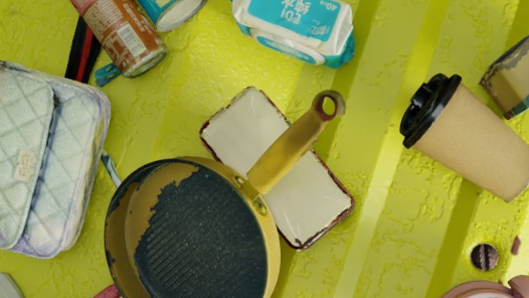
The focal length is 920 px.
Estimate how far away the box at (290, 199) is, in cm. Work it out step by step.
Edge pixels: (223, 107), (329, 230)
True size: about 17.0 cm
Apparent size = sqrt((329 - 223)^2 + (230 - 107)^2) = 162 px
Distance from the camera = focal length * true size / apparent size = 920 * 17.0 / 162 = 96.5 cm
